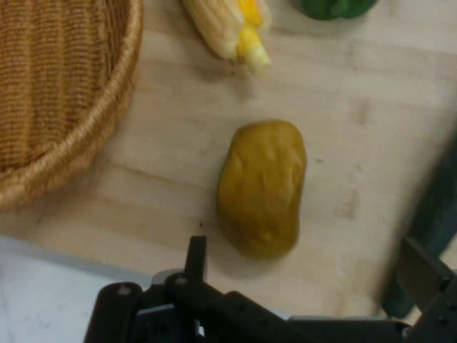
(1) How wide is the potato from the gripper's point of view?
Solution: 2.0 in
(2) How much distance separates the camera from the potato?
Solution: 10.2 in
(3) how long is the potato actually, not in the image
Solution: 3.3 in
